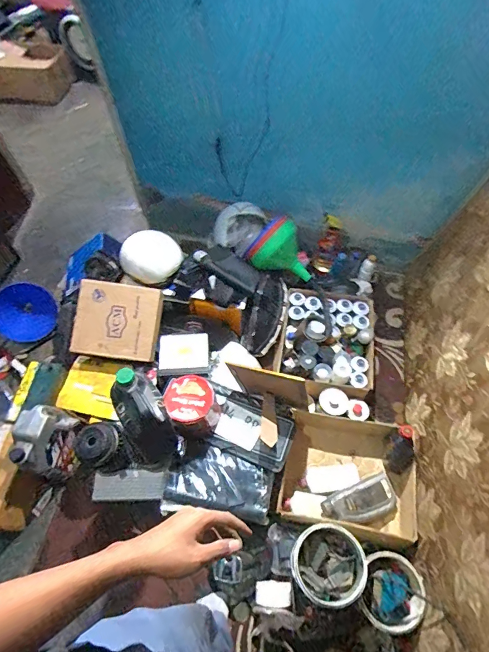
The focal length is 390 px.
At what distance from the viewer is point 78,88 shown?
7.324ft

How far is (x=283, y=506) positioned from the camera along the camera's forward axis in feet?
4.111

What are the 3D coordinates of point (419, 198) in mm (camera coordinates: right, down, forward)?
(673, -491, 1481)

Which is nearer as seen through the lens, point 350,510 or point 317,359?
point 350,510

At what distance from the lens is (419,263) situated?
158.3cm

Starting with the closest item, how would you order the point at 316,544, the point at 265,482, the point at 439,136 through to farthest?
the point at 316,544 → the point at 265,482 → the point at 439,136

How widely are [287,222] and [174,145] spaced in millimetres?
571

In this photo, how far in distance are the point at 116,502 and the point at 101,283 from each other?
0.793 m

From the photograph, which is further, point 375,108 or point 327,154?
point 327,154

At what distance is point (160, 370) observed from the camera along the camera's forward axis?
138.4 centimetres

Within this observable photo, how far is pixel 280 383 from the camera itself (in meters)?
1.335

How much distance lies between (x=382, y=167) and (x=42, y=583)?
5.035 feet

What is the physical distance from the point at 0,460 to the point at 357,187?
1.590 metres

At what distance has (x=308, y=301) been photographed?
158.2 centimetres

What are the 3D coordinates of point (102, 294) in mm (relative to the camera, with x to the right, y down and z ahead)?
(-528, -117, 1431)

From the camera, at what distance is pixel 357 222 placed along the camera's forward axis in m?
1.585

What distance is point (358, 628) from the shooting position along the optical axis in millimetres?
1096

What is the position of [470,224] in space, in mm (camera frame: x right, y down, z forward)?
(749, -337, 1278)

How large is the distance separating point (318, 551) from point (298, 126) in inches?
54.00

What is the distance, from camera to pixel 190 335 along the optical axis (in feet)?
4.854

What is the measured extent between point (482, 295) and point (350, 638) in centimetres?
104.8

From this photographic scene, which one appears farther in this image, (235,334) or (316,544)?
(235,334)

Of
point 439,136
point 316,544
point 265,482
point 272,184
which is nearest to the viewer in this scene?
point 316,544
